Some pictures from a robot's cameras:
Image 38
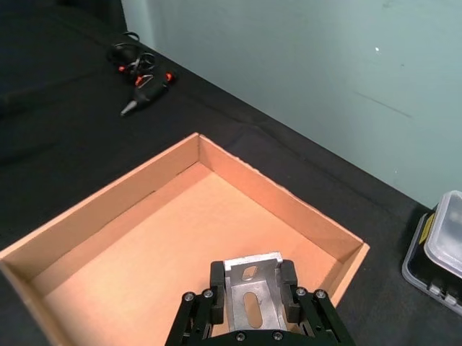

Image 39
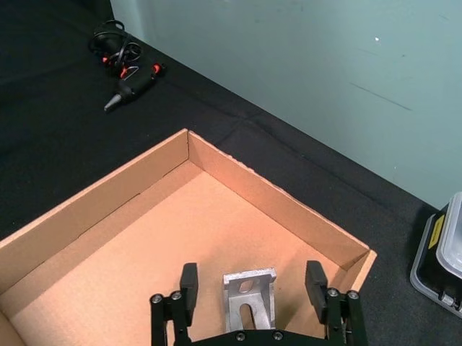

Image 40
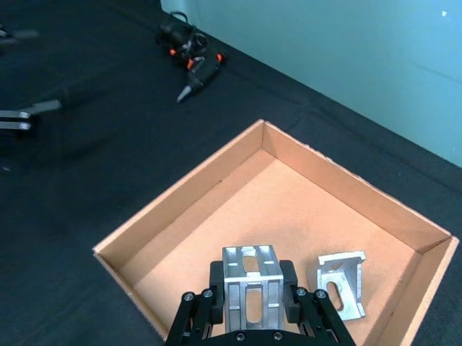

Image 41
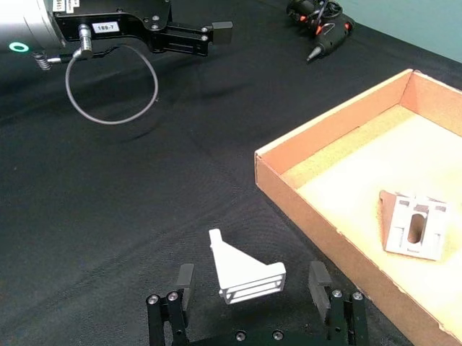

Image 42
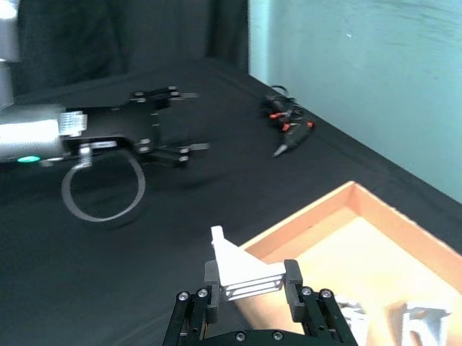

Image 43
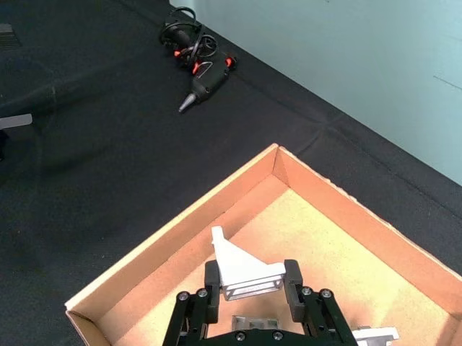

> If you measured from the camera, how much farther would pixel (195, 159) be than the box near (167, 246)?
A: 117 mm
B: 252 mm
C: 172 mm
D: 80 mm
D
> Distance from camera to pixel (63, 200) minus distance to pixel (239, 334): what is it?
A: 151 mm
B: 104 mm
A
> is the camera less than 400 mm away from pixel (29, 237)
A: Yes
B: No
A
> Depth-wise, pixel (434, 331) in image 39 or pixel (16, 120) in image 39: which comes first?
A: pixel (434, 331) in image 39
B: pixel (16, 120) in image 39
A
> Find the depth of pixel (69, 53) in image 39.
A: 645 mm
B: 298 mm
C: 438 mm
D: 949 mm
C
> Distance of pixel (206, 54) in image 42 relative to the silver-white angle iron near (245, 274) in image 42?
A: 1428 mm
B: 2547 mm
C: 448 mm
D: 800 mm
D
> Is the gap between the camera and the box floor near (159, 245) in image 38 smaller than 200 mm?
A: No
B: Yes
A
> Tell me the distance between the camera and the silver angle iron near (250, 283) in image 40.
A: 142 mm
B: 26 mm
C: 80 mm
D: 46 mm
A
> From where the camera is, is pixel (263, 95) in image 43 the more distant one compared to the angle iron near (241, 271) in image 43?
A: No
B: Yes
B
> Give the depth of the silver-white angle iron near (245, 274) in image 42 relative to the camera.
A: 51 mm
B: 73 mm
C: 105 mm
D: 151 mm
D
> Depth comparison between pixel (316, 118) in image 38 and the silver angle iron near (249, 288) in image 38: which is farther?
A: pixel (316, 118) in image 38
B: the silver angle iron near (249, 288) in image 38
A
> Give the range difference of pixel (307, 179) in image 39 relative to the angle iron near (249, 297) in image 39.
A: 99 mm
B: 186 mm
A
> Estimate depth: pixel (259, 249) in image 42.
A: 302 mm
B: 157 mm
A
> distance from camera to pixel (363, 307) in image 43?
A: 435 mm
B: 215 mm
B
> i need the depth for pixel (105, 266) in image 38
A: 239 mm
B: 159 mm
A
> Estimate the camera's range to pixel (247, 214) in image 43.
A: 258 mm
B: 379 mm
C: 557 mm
A
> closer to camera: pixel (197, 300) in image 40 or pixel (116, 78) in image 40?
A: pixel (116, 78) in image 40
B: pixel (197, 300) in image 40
B
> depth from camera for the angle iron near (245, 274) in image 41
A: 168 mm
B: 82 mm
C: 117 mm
A
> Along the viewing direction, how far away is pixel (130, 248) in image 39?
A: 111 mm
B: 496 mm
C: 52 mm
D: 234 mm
D
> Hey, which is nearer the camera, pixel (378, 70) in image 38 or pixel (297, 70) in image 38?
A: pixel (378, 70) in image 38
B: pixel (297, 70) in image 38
A
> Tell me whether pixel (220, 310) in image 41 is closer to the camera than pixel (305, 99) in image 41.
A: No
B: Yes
B
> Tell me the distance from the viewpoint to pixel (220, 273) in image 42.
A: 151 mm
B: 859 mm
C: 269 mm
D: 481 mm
A
